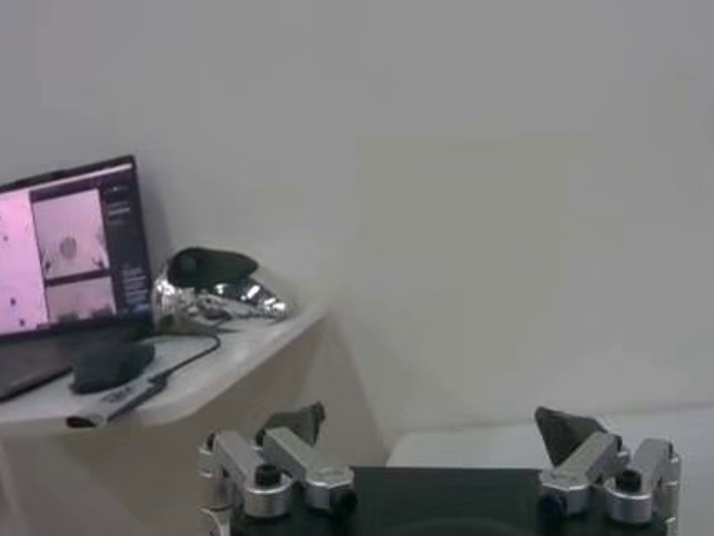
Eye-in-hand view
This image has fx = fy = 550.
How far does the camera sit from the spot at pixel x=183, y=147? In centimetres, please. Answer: 84.2 centimetres
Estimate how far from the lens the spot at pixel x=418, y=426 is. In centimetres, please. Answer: 78.3 centimetres
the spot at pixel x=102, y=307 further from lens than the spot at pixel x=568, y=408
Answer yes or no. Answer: Yes
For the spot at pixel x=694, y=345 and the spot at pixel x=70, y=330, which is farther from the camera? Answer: The spot at pixel x=70, y=330
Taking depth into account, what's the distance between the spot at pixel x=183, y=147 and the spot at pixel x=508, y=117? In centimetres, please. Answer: 47.3 centimetres
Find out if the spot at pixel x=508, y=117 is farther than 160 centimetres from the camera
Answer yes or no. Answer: No
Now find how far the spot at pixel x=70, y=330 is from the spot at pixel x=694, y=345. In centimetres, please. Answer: 89.6 centimetres
